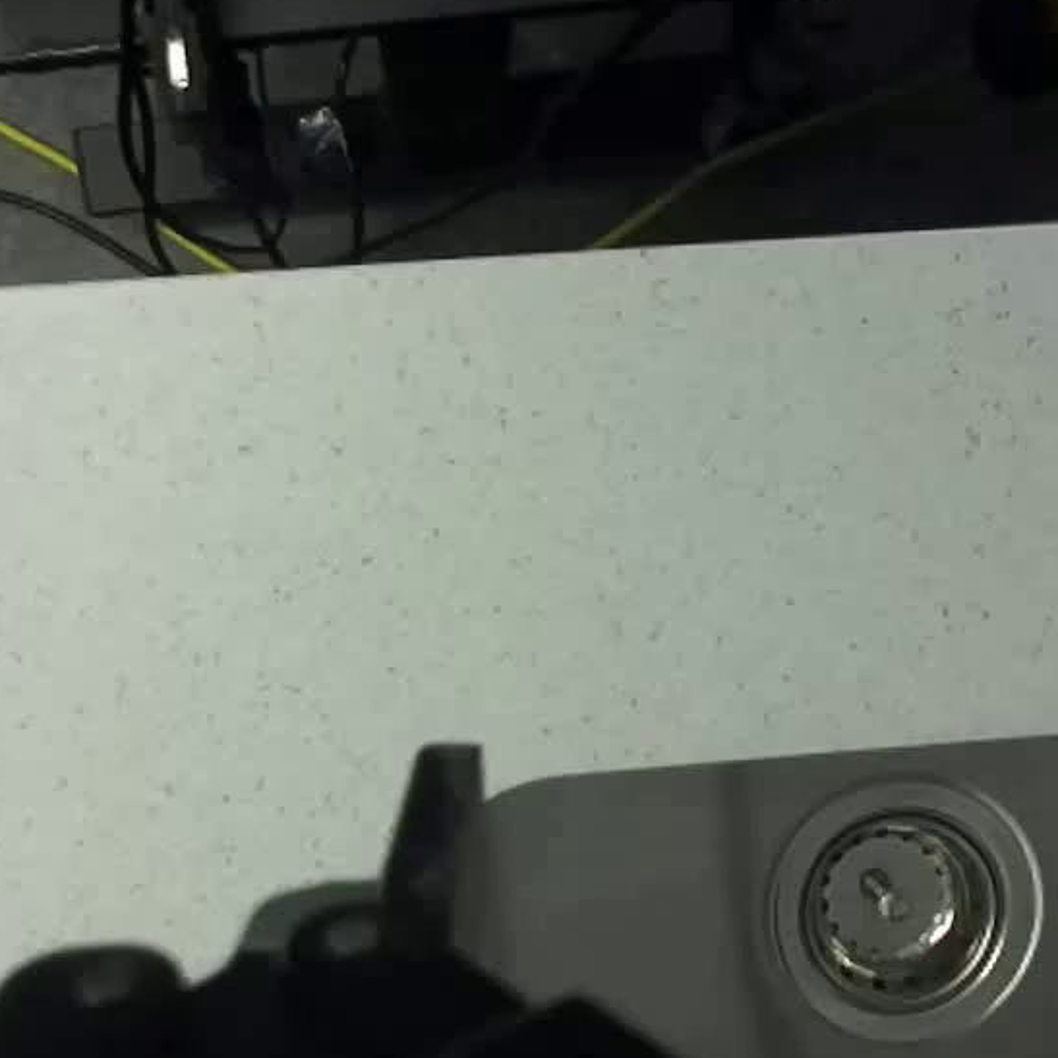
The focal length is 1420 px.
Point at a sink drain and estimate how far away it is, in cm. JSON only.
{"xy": [910, 882], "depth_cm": 60.8}
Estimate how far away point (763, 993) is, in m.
0.598
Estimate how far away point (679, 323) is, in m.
0.424
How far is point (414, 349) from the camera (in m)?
0.419
